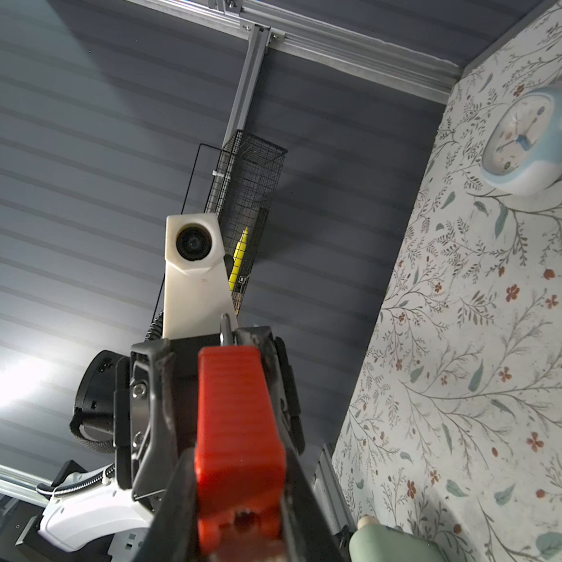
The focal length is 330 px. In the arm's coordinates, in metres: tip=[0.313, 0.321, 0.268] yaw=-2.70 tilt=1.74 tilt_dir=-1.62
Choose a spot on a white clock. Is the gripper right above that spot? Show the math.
White clock: pixel (540, 136)
Spot straight below the gripper: right of the image
Error right in the image: about 0.273 m, ignoring height (the point only appears left of the landing spot because of the viewpoint)
Error up in the image: about 0.199 m
Image right, in the arm's axes = (cos(yaw), sin(yaw)) = (cos(-2.70), sin(-2.70)) = (-0.904, -0.427)
Image up, in the arm's axes = (-sin(yaw), cos(yaw)) = (0.427, -0.904)
Move = error right * image right + error up * image up = 0.273 * (-0.904, -0.427) + 0.199 * (0.427, -0.904) = (-0.162, -0.296) m
New position = tip + move = (0.313, 0.321) + (-0.162, -0.296) = (0.151, 0.025) m
Length of the move = sqrt((-0.162)^2 + (-0.296)^2) = 0.337 m
Lined up (within 0.02 m)? 0.337 >= 0.02, so no
